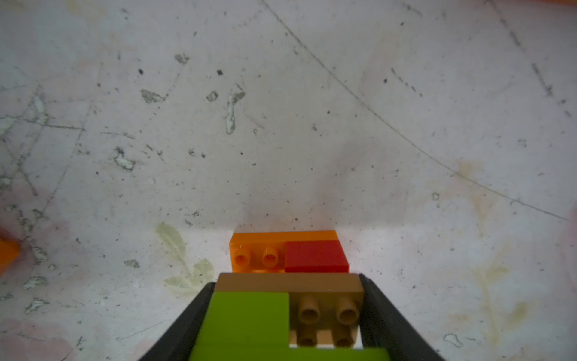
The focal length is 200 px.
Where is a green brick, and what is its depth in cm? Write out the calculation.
Location: (247, 317)
Edge pixels: (204, 318), (288, 320)
Size in pixels = √((288 − 204)² + (320 − 318)²) = 84 px
Physical size ≈ 3.1 cm
Depth = focal length × physical size / size in pixels = 200 × 3.1 / 84 = 7.4 cm
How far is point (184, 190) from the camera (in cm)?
11.7
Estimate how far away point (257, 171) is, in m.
0.114
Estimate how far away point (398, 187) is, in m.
0.117
